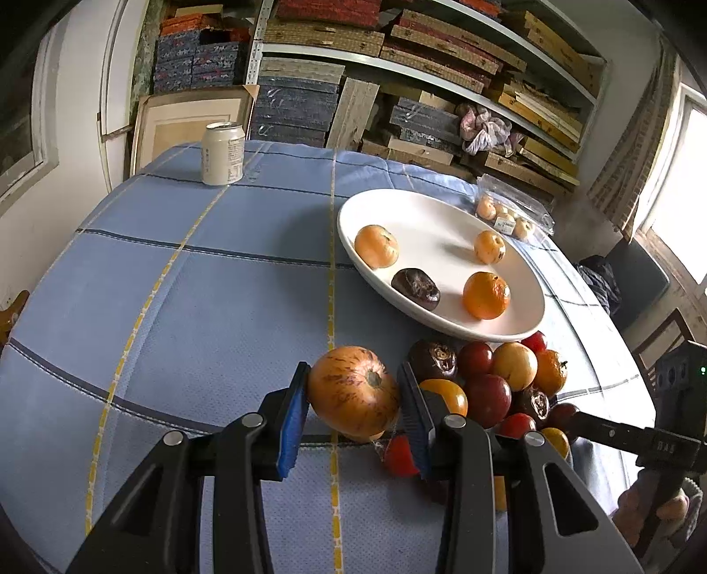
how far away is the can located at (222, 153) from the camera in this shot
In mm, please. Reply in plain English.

The can located at (222, 153) has a depth from the camera of 298 mm.

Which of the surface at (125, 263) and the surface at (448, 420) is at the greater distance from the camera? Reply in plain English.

Seen from the camera, of the surface at (125, 263) and the surface at (448, 420) the further one is the surface at (125, 263).

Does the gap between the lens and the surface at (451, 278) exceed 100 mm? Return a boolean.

true

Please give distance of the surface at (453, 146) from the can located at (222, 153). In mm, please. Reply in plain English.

The distance separating the surface at (453, 146) and the can located at (222, 153) is roughly 1279 mm.

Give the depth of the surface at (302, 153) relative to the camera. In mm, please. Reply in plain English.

The distance from the camera to the surface at (302, 153) is 490 mm.

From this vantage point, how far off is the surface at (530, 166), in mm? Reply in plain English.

The z-distance from the camera to the surface at (530, 166) is 1141 mm.

